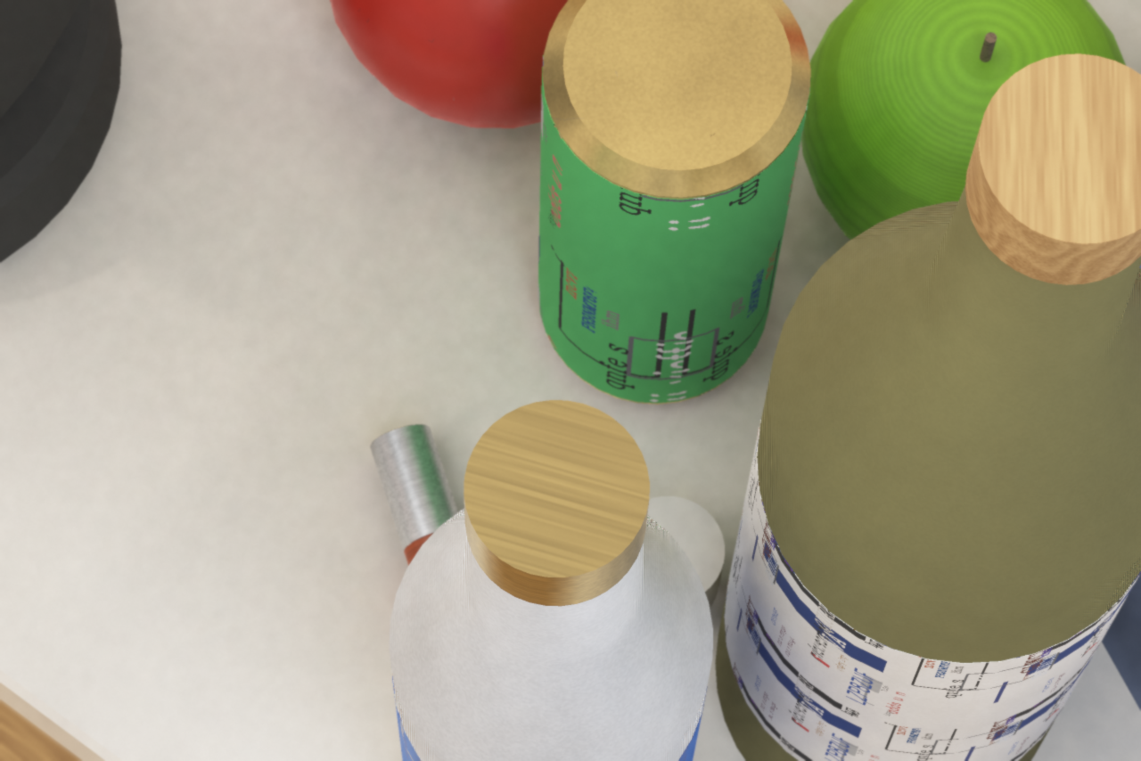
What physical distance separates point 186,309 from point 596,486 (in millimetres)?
273

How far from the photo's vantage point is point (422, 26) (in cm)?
80.9

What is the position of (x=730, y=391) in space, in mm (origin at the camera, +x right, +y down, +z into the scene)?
(37, 3, 844)

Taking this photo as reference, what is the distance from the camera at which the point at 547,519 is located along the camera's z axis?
59.2cm

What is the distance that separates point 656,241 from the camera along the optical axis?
743 millimetres

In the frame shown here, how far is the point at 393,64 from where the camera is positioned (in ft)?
2.695

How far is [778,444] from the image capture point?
644 mm

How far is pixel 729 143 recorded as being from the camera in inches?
28.32

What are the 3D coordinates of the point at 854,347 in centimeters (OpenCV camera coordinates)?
(4.8, -0.6, 62.0)

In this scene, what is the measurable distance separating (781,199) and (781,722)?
108 millimetres

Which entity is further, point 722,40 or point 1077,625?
point 722,40

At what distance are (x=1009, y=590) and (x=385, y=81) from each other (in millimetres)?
253

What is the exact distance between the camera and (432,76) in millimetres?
818

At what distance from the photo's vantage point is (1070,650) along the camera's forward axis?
0.683 m

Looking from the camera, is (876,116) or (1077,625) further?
(876,116)

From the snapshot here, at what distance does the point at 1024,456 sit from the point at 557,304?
22.2 centimetres

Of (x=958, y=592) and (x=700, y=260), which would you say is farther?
(x=700, y=260)

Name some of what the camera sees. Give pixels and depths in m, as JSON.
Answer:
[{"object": "can", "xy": [666, 186], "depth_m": 0.719}]
